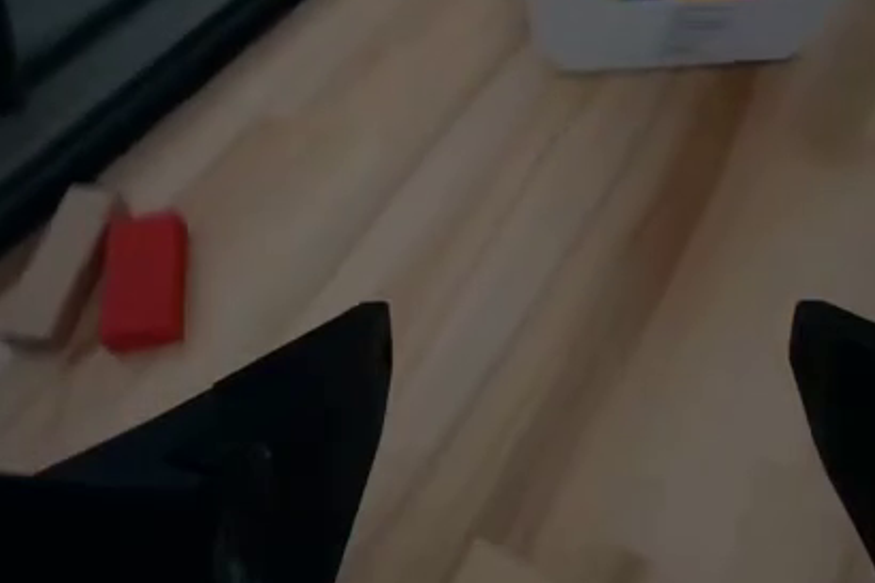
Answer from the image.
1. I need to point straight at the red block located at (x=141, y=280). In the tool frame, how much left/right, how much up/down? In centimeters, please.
left 18.4; down 7.4
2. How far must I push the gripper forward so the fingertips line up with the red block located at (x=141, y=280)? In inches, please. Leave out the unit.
7.0
